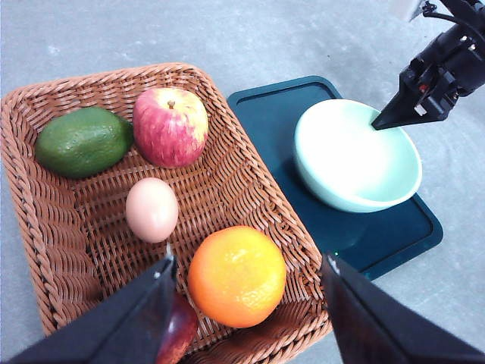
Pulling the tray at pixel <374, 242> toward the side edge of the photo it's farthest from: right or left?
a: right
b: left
b
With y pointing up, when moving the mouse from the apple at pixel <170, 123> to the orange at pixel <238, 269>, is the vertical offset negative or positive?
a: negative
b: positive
a
